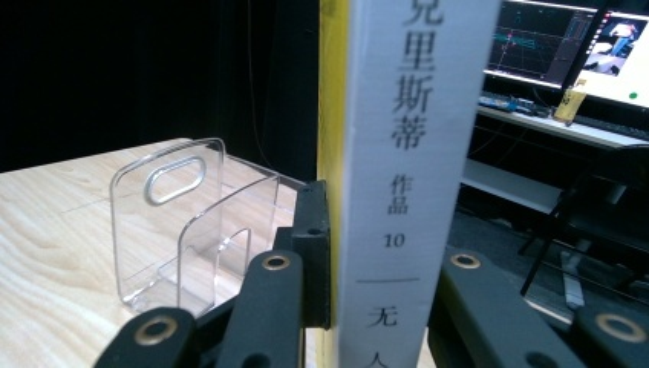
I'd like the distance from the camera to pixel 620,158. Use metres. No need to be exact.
1.2 m

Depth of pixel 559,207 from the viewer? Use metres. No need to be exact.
1.4 m

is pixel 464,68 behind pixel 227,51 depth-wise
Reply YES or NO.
NO

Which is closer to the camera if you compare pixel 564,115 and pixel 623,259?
pixel 564,115

